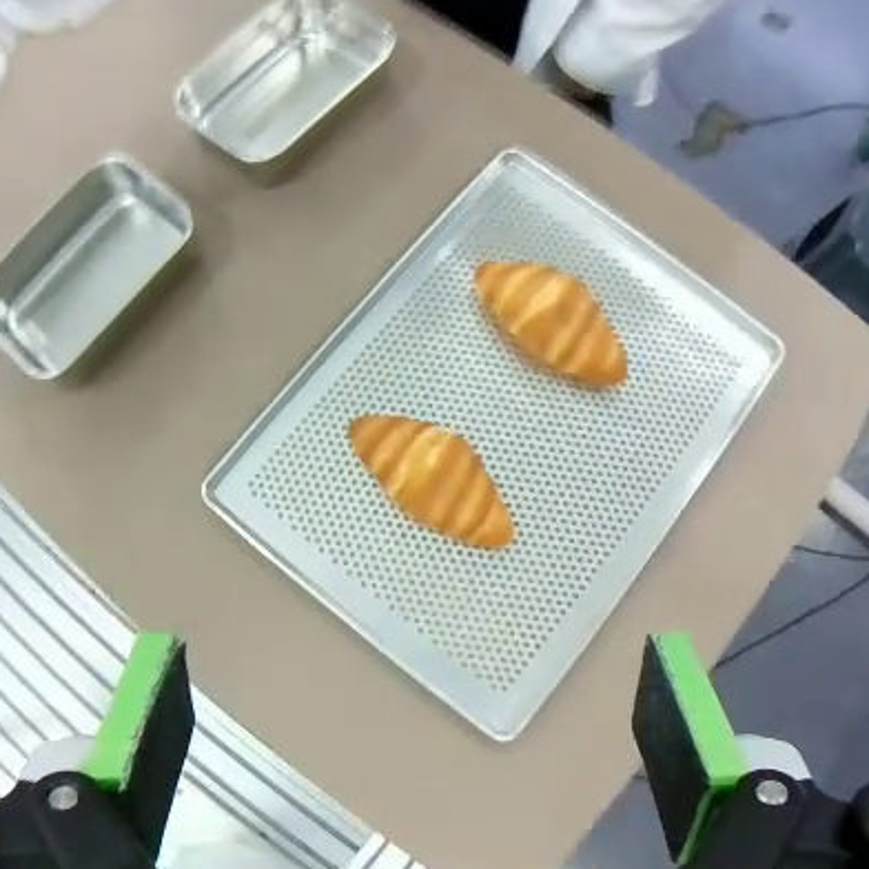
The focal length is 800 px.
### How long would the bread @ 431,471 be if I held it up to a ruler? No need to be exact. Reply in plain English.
I'd guess 14 centimeters.

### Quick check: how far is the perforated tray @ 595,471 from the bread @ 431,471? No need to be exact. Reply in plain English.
About 14 centimeters.

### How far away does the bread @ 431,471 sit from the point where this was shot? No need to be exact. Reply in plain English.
Close to 58 centimeters.

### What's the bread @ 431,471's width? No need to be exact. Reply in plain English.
Approximately 7 centimeters.

